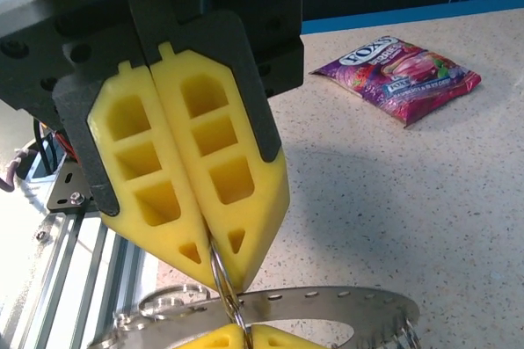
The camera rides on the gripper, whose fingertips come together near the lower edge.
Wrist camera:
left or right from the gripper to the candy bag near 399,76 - Right.
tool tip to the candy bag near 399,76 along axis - 374mm.
